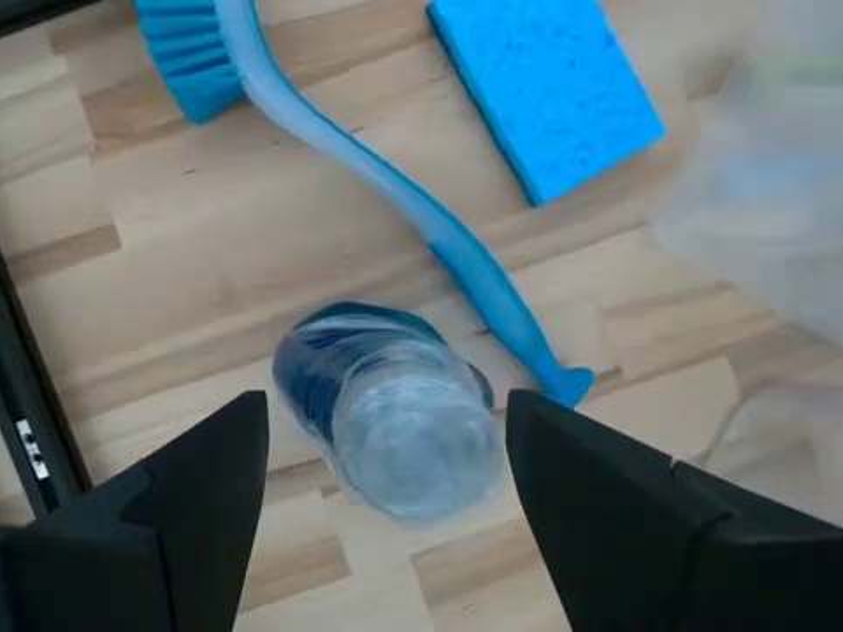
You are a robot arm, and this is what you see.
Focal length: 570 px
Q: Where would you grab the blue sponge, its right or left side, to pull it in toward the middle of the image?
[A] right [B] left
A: [B]
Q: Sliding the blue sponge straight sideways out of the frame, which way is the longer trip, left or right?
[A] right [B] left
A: [B]
